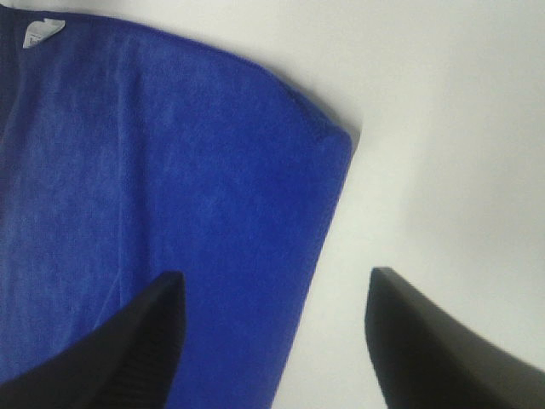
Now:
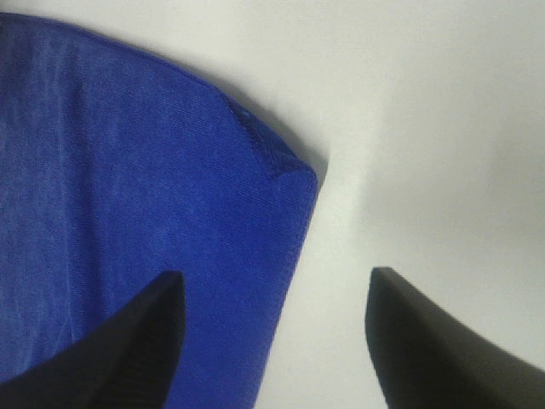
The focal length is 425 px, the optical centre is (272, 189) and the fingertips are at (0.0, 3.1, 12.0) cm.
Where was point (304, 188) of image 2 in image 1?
[340, 154]
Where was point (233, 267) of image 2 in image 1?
[274, 228]
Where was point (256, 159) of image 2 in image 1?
[299, 131]
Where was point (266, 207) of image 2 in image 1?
[306, 172]
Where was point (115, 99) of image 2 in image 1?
[172, 85]
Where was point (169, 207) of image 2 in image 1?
[217, 178]
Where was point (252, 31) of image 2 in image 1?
[298, 24]
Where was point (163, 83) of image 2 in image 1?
[216, 70]
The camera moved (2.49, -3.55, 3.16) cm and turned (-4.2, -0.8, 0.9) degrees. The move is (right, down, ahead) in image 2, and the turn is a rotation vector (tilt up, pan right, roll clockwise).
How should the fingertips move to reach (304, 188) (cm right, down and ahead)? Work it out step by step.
Same point in image 1: (340, 154)
Lens distortion: small
Without the rotation = (340, 154) rotated by (4.2, 0.8, -0.9) degrees = (346, 121)
Disparity in y = 121 - 188 = -67 px
Pixels from centre = 121 - 189 = -68 px
Depth = (focal length * move down - pixels from centre * move ahead) / disparity = (425 * (-3.55) - (-68) * 3.16) / (-67) = (-1508.75 - (-214.88)) / (-67) = -1293.87 / (-67) = 19.3 cm
Right of the camera = (x - centre x) * depth / focal length = (304 - 272) * 19.3 / 425 = 1.5 cm
Down from the camera = (y - centre y) * depth / focal length = (188 - 189) * 19.3 / 425 = 0.0 cm
Offset = (right, down, depth) - fingertips = (1.5, 0.0, 19.3) - (0.0, 3.1, 12.0) = (1.5, -3.1, 7.3) cm
Is that point where the fingertips would close? no
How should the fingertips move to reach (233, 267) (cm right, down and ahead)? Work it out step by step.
Same point in image 1: (274, 228)
Lens distortion: small
Without the rotation = (274, 228) rotated by (4.2, 0.8, -0.9) degrees = (280, 197)
Disparity in y = 197 - 267 = -70 px
Pixels from centre = 197 - 189 = 8 px
Depth = (focal length * move down - pixels from centre * move ahead) / disparity = (425 * (-3.55) - 8 * 3.16) / (-70) = (-1508.75 - 25.28) / (-70) = -1534.03 / (-70) = 21.9 cm
Right of the camera = (x - centre x) * depth / focal length = (233 - 272) * 21.9 / 425 = -2.0 cm
Down from the camera = (y - centre y) * depth / focal length = (267 - 189) * 21.9 / 425 = 4.0 cm
Offset = (right, down, depth) - fingertips = (-2.0, 4.0, 21.9) - (0.0, 3.1, 12.0) = (-2.0, 0.9, 9.9) cm
Is that point where the fingertips would close? no
